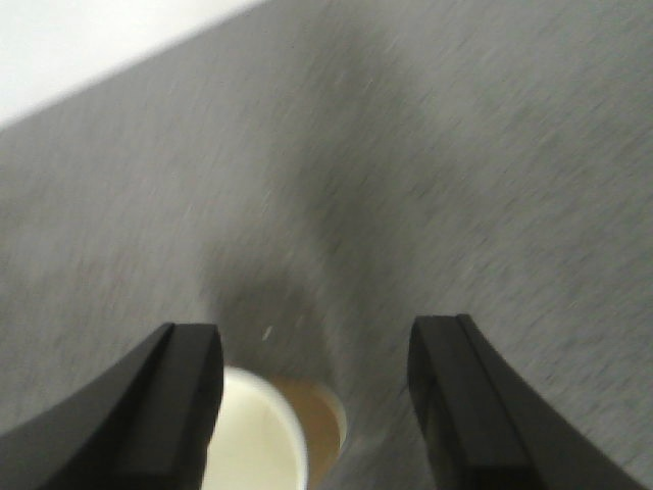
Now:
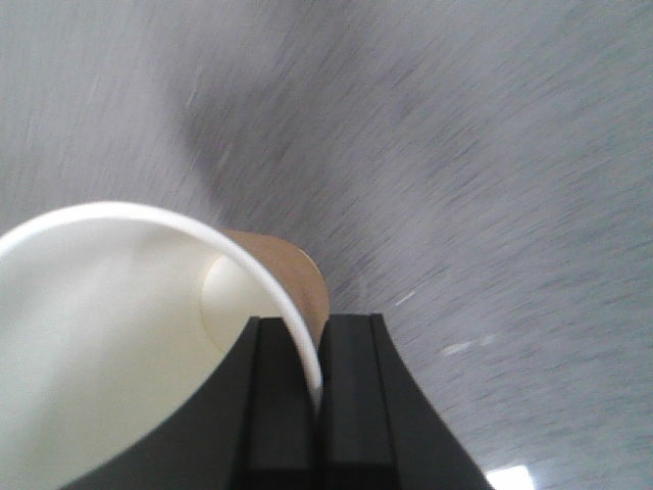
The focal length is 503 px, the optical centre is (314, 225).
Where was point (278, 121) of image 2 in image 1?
[325, 232]
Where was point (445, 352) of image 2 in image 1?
hidden
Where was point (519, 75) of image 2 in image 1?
[511, 192]
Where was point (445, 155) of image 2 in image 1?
[457, 255]
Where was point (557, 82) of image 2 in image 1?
[541, 197]
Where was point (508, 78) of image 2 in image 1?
[502, 195]
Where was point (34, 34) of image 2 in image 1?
[141, 171]
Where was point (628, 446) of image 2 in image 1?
out of view
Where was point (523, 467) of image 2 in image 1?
out of view
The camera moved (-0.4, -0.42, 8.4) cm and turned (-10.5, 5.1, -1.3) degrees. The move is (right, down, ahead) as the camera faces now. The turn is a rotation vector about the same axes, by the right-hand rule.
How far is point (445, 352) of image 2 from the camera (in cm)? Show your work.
Same point in image 1: hidden, so can't triangulate
Estimated depth ≈ 27.5 cm
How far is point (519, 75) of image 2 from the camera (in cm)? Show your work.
Same point in image 1: (511, 192)
Lens distortion: small
With the camera's turn undone = (511, 192) rotated by (10.5, -5.1, 1.3) degrees = (467, 104)
Shift in x = 467 − 519 = -52 px
Pixels from centre = 467 − 314 = 153 px
Depth = (focal length × move right − pixels from centre × move ahead) ÷ shift = (503 × (-0.4) − 153 × 8.4) ÷ (-52) = (-201.2 − 1285.2) ÷ (-52) = -1486.4 ÷ (-52) = 28.6 cm
